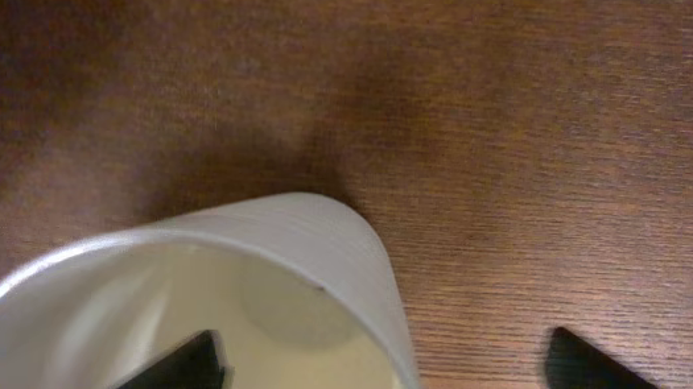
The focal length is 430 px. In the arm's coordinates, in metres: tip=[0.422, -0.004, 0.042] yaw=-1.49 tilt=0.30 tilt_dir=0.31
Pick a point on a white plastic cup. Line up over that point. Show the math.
White plastic cup: pixel (36, 323)
Where the gripper would land: (395, 275)
Gap right in the image ≈ -0.057 m
Gap up in the image ≈ 0.016 m, ignoring height (the point only appears below the landing spot because of the viewpoint)
Image right, in the arm's axes = (cos(yaw), sin(yaw)) = (cos(-1.49), sin(-1.49)) = (0.081, -0.997)
Image up, in the arm's axes = (-sin(yaw), cos(yaw)) = (0.997, 0.081)
Move = gap right × image right + gap up × image up = -0.057 × (0.081, -0.997) + 0.016 × (0.997, 0.081) = (0.011, 0.058) m
Target = tip + move = (0.422, -0.004) + (0.011, 0.058) = (0.433, 0.054) m
Length of the move = √(0.011² + 0.058²) = 0.059 m
Already lined up (within 0.02 m)? 0.059 ≥ 0.02, so no
